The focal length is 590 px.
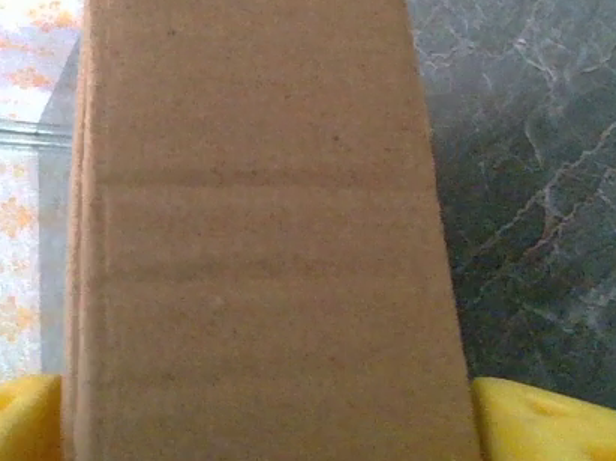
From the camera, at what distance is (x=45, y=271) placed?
74.6cm

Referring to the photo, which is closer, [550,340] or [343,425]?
[343,425]

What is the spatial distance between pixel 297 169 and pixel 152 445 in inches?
1.54

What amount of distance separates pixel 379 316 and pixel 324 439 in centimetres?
1.7

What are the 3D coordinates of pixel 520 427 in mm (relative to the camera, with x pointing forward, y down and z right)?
(82, 26, 28)

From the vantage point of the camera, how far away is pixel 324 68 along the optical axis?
8.6cm

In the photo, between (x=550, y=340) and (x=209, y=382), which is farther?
(x=550, y=340)

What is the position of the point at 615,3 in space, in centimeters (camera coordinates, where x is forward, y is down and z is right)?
(14.5, -5.6, 7.6)

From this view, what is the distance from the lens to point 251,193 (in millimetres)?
78

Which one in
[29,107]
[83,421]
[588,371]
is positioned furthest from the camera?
[29,107]

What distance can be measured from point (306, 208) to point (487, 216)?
11.1cm

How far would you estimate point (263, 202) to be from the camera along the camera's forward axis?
79 mm

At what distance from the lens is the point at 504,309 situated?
17.3 centimetres

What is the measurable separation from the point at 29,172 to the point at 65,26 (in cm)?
30.1

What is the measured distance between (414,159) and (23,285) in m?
0.815

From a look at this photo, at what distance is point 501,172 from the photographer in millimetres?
173

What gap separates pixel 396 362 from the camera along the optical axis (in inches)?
3.17

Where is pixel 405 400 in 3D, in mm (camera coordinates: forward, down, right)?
(80, 22, 13)

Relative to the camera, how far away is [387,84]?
3.51 inches

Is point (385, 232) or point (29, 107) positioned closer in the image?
point (385, 232)

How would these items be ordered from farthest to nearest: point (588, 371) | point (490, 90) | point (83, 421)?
point (490, 90)
point (588, 371)
point (83, 421)

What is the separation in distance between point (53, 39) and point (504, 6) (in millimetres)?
587

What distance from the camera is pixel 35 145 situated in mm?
825
